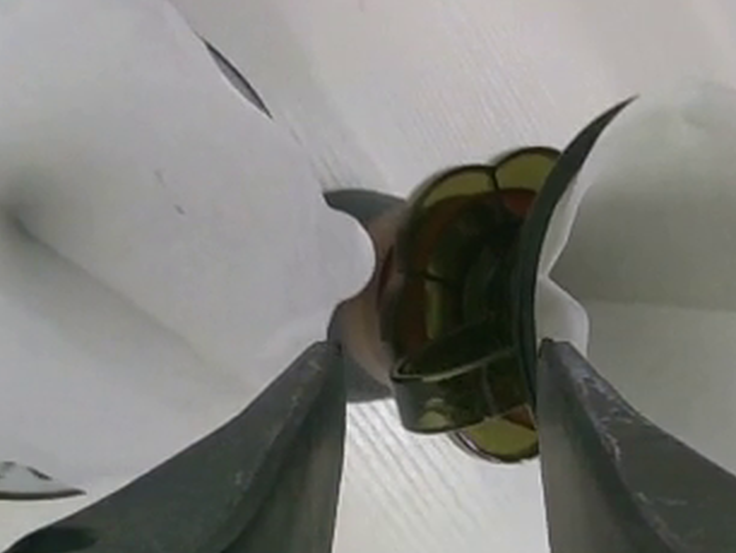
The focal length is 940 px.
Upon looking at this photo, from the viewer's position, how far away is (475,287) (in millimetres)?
275

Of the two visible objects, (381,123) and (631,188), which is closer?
(631,188)

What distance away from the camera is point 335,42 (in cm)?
40.7

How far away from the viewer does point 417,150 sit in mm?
425

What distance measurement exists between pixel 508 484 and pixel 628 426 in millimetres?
353

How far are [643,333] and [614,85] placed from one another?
24.4 cm

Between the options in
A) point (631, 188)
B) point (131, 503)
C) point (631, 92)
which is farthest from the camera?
point (631, 92)

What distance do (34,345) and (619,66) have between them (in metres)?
0.358

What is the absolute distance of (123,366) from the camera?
0.215 meters

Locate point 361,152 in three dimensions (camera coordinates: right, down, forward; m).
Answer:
(-0.002, -0.054, 0.413)

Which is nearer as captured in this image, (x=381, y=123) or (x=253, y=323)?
(x=253, y=323)

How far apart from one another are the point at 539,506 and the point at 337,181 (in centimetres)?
18.6

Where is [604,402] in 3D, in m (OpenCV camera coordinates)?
(0.029, 0.015, 0.113)

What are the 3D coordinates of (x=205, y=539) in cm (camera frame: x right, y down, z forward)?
(-1.3, 2.1, 7.8)

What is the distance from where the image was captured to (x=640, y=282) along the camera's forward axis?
266 millimetres

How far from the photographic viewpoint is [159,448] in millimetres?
195

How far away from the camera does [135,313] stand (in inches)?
9.13

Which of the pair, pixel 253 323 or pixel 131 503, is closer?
pixel 131 503

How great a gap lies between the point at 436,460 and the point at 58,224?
23.2 cm

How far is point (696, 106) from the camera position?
0.720 feet

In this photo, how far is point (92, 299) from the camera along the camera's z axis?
0.237m

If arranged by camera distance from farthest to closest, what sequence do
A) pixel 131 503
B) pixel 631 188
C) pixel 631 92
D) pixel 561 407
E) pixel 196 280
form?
pixel 631 92, pixel 631 188, pixel 196 280, pixel 561 407, pixel 131 503

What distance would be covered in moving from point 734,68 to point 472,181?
0.307m
